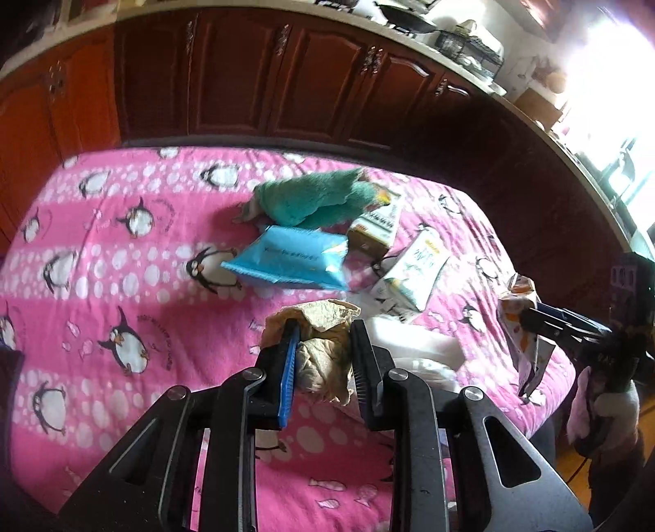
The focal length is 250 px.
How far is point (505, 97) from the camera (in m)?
1.26
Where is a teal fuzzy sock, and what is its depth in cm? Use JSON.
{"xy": [290, 200], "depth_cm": 24.2}
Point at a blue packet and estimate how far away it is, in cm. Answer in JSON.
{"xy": [287, 257], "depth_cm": 17.7}
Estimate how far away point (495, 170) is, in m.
1.16
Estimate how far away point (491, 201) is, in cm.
121.6
